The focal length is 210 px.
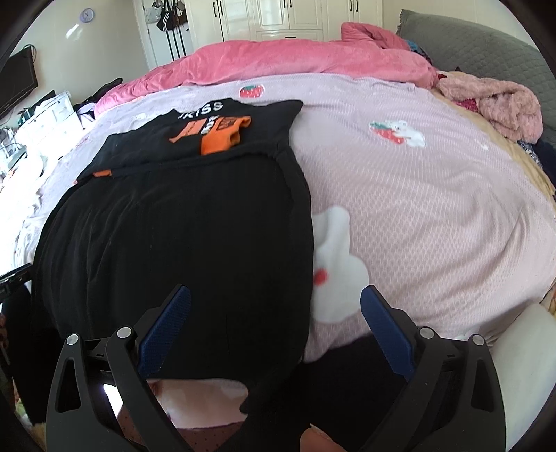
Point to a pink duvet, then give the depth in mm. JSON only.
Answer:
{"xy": [295, 63], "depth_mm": 443}

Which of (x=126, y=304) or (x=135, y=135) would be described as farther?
(x=135, y=135)

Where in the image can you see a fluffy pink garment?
(500, 104)

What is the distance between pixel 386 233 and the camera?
15.2 centimetres

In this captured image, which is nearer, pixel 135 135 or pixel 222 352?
pixel 222 352

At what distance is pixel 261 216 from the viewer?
0.558 ft

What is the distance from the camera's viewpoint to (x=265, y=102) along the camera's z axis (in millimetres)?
356

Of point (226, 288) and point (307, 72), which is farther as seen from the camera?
point (307, 72)

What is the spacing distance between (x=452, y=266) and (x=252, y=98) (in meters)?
0.447

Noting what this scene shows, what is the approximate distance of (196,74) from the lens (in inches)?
21.27

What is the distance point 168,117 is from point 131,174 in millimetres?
188

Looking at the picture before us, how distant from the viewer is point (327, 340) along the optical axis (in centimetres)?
13.0

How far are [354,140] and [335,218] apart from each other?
155mm

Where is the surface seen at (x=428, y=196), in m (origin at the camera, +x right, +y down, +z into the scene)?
(0.144, -0.030, 0.163)

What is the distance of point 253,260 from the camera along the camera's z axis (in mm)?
148

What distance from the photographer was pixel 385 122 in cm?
29.3

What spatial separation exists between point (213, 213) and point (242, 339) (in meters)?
0.107

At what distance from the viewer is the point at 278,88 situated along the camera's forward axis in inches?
16.27

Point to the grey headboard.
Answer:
(487, 52)

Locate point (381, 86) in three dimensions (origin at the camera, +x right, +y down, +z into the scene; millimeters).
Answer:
(282, -379, 425)

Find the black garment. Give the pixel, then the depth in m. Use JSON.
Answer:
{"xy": [174, 226], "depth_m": 0.172}
